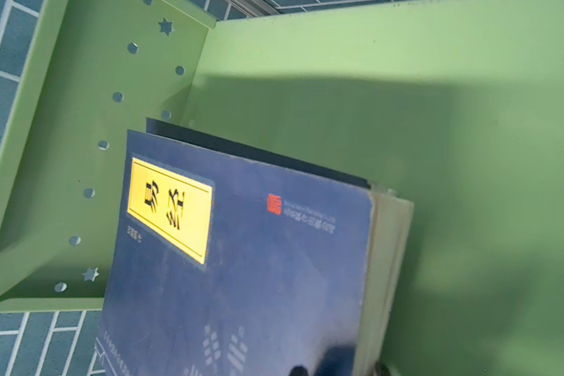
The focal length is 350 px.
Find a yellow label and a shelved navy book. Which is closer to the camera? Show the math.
Yellow label: pixel (171, 200), depth ≈ 15.9 cm
Shelved navy book: pixel (260, 245), depth ≈ 11.0 cm
Compare the depths: 11.0 < 15.9
Closer: shelved navy book
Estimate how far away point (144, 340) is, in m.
0.16
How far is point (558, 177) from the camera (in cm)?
8.7
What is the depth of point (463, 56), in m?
0.11
